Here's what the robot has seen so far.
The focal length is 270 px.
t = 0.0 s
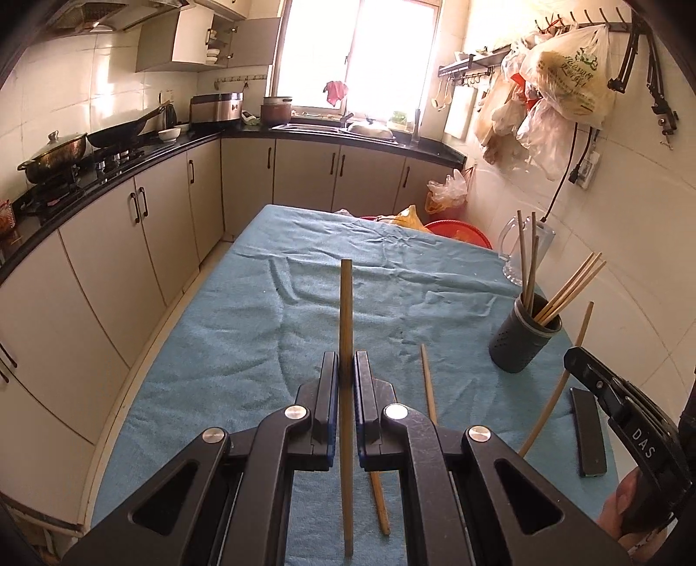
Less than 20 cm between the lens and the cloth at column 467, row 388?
Nope
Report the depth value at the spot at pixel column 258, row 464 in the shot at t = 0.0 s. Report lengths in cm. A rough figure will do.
5
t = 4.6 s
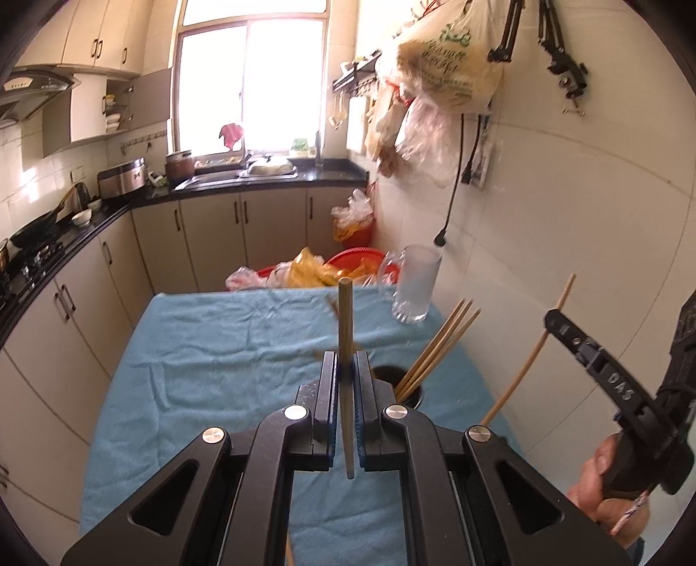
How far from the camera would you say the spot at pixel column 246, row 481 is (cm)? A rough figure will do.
5
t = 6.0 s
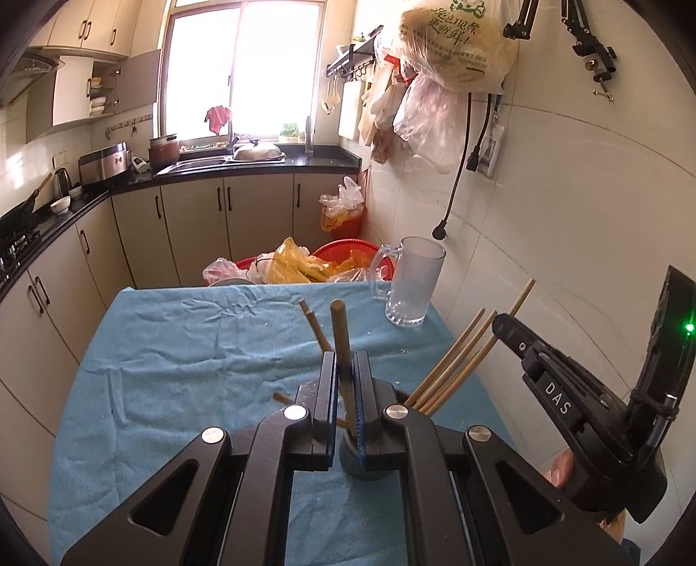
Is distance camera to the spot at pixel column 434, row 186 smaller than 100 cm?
Yep
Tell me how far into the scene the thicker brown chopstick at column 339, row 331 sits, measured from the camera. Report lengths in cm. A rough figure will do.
11
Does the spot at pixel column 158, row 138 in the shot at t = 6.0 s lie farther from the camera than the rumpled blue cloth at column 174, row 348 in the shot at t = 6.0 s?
Yep
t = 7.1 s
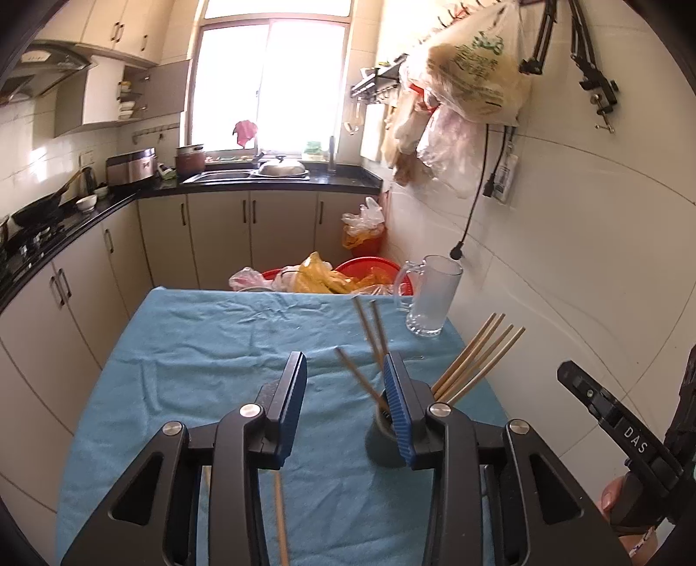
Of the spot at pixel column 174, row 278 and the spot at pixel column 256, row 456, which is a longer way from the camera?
spot at pixel column 174, row 278
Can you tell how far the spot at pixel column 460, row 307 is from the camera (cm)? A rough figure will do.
71
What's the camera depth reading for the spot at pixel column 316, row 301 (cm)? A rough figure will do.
58
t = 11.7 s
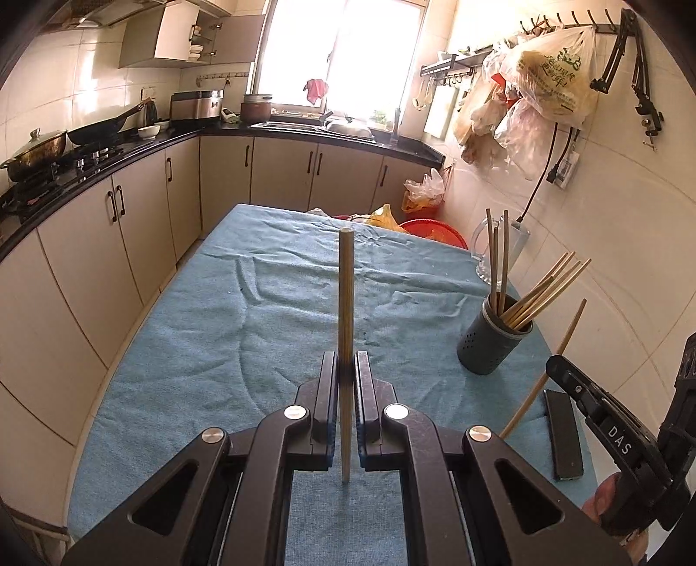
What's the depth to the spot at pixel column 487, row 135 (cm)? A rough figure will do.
82
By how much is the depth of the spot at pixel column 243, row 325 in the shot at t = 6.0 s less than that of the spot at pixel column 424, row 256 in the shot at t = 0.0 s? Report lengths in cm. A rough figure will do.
10
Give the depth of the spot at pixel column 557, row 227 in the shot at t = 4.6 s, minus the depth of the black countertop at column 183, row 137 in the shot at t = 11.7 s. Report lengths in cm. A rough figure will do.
-69
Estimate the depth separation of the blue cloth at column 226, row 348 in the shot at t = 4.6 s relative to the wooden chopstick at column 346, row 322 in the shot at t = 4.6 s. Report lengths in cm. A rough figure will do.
36
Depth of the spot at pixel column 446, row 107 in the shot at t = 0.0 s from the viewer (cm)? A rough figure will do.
144
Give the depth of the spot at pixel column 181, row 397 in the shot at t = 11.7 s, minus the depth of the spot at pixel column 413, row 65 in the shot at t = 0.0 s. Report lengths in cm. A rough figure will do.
-116
